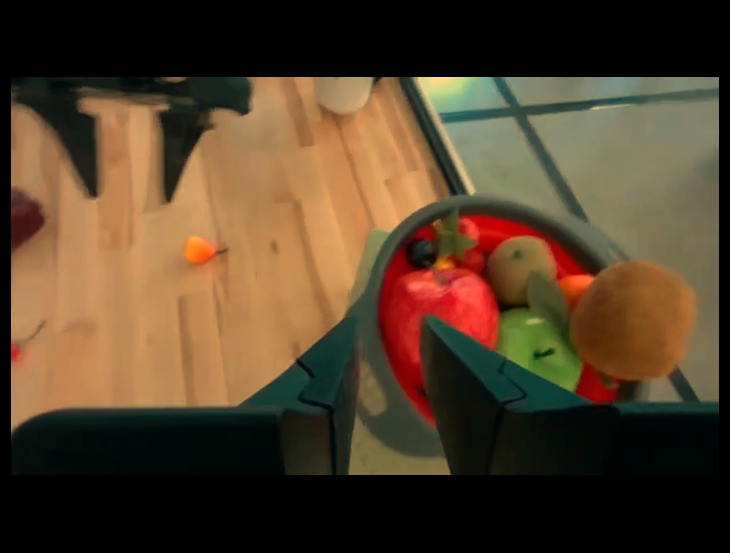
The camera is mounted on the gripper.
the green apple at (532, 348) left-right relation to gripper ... right
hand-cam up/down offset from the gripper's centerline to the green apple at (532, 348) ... down by 7.9 cm
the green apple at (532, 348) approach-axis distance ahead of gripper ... 11.8 cm
